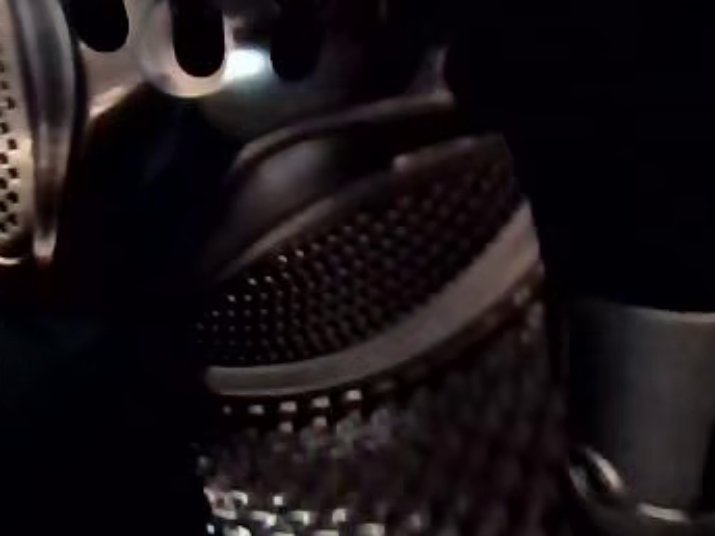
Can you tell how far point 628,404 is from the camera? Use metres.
About 0.090 metres.

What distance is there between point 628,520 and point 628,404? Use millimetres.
About 24 millimetres.

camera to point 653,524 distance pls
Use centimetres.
About 10.4 centimetres.

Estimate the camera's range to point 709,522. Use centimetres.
About 10.2 centimetres.

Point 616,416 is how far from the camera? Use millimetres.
About 91 millimetres.

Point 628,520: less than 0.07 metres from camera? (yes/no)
No.

